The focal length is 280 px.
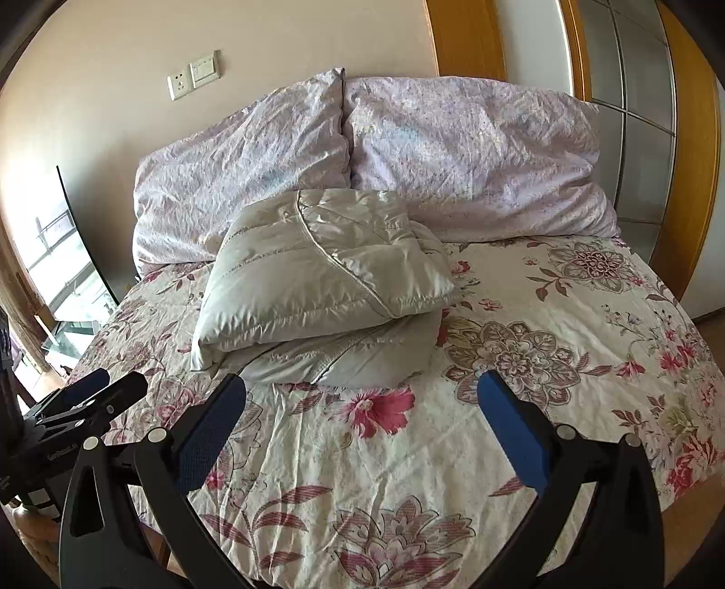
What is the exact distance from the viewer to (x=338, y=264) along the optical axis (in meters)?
0.264

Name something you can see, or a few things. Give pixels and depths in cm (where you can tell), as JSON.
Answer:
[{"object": "bedspread", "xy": [544, 363], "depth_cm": 25.1}, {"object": "window", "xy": [59, 267]}]

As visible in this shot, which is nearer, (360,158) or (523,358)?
(523,358)

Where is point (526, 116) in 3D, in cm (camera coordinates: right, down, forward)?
(31.3, -33.9, 38.1)

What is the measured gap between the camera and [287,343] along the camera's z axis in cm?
26.8

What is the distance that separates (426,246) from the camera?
0.990ft

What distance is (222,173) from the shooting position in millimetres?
510

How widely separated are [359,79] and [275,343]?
1.728ft

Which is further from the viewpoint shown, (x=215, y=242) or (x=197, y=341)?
(x=215, y=242)

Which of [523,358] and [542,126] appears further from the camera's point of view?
[542,126]

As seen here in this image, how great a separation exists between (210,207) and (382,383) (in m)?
0.525

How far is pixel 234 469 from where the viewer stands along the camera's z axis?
0.682ft

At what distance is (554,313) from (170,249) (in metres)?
0.767

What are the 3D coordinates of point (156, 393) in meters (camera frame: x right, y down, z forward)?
(-0.281, 0.135, 0.289)

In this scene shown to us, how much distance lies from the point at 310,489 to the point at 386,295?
0.186 metres

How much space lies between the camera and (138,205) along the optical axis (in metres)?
0.577

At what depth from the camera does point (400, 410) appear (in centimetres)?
24.5

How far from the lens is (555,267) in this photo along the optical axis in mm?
373
